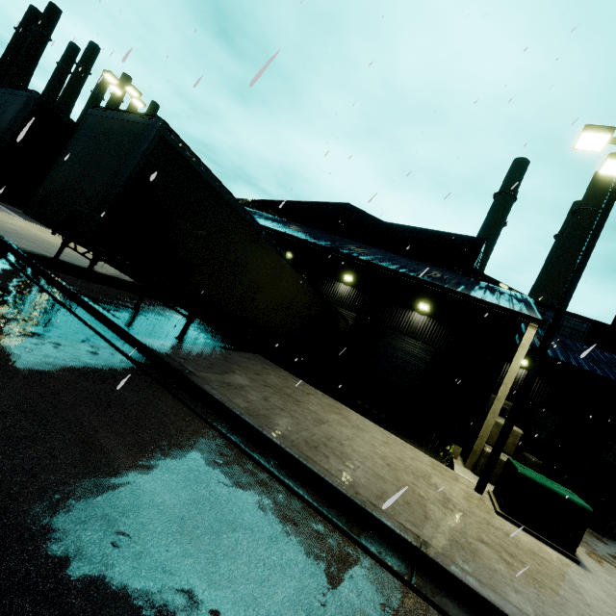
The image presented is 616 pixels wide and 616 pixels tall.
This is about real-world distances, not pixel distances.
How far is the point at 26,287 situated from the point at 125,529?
26.0 feet

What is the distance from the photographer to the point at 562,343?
1830cm

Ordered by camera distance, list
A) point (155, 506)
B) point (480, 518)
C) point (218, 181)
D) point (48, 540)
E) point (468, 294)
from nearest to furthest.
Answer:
point (48, 540) → point (155, 506) → point (480, 518) → point (218, 181) → point (468, 294)

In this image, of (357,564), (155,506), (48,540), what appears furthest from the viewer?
(357,564)

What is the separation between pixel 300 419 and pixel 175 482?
359 cm

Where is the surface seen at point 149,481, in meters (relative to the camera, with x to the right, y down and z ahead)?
(-1.75, 1.92, 3.41)

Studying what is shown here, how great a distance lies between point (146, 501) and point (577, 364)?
1889cm

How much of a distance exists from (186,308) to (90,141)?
14.6 metres

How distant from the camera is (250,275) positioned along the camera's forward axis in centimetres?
977

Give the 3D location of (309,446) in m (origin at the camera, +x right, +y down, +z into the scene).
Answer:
(0.03, 2.53, 5.65)

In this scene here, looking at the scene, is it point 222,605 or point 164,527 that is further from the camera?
point 164,527

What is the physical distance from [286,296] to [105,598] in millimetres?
10186

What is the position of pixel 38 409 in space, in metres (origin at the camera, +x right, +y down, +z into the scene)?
(-3.24, 1.22, 3.71)

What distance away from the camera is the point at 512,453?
10.7 meters

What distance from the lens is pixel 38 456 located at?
3059 mm

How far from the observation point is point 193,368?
6883 mm

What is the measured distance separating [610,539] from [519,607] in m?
9.95

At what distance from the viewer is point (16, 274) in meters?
8.48

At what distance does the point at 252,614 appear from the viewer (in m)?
2.53

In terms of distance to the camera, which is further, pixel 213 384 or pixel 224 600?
pixel 213 384

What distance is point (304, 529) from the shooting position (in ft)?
12.5

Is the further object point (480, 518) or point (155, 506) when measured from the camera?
point (480, 518)

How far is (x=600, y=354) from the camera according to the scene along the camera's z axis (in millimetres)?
17938
